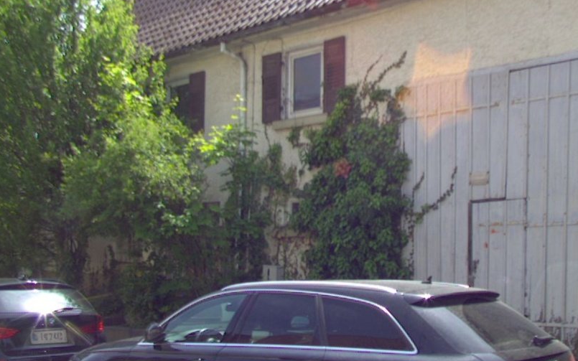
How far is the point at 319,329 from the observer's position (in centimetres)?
466

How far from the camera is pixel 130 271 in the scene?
1288 centimetres

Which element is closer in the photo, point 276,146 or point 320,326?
point 320,326

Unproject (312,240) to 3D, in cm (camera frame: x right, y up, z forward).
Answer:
(39, -95, 1165)

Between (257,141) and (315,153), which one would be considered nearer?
(315,153)

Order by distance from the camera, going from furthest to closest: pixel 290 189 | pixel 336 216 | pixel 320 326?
pixel 290 189 → pixel 336 216 → pixel 320 326

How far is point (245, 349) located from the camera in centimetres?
499

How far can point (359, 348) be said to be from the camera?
4392 millimetres

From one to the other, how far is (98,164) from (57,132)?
4.81m

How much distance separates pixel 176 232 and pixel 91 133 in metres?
4.07

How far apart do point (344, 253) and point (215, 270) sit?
208cm

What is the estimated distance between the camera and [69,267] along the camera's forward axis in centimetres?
1484

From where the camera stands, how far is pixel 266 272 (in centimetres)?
1209

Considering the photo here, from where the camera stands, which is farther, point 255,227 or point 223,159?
point 255,227

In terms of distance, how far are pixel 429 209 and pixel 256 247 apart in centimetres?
351

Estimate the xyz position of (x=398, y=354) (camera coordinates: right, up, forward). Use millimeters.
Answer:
(679, -1050, 4336)

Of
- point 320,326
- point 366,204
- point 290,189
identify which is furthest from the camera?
point 290,189

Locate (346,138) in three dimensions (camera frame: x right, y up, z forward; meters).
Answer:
(0.91, 0.62, 11.38)

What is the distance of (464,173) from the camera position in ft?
32.9

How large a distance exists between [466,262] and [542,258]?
1.12 meters

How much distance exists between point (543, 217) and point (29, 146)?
29.7 ft

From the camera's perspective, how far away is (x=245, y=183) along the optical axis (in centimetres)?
1284

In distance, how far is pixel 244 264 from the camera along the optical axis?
12532 mm
